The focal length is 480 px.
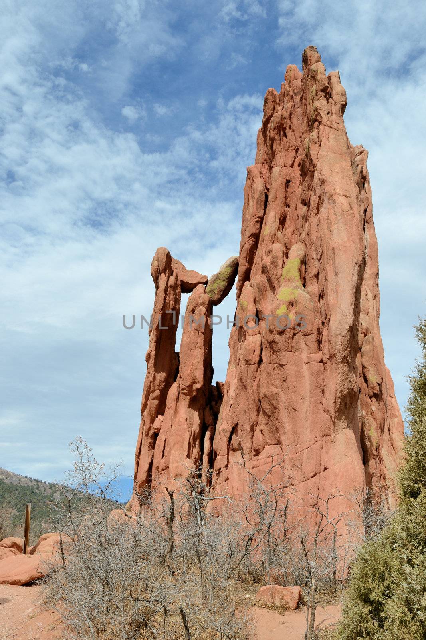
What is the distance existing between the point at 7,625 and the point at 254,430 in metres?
10.7

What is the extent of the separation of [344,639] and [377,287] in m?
19.4

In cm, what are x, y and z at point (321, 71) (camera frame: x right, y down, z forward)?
(494, -1133, 2172)

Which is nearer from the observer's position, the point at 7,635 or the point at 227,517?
the point at 7,635

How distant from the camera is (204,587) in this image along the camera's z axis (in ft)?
32.1

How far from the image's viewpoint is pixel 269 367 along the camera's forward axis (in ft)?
60.8

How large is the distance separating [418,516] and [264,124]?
24.7m

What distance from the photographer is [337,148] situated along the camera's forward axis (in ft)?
64.6

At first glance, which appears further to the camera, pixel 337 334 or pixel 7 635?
pixel 337 334

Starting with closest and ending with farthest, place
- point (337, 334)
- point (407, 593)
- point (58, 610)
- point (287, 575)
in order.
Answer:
point (407, 593) → point (58, 610) → point (287, 575) → point (337, 334)

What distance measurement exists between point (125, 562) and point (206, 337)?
16.0 meters

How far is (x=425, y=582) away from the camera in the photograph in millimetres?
5297

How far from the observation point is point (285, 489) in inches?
648

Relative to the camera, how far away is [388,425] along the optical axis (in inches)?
839

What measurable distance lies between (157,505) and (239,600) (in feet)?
32.6

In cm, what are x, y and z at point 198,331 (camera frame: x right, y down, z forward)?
(-79, 59, 2538)

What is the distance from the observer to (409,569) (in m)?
5.45

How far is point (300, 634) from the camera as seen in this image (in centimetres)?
935

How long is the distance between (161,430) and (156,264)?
9.15 m

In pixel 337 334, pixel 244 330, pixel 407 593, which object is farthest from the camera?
pixel 244 330

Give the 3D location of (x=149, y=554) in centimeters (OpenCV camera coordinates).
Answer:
(-163, 602, 1225)

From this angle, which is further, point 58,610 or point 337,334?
point 337,334

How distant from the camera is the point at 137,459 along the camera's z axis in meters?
25.5
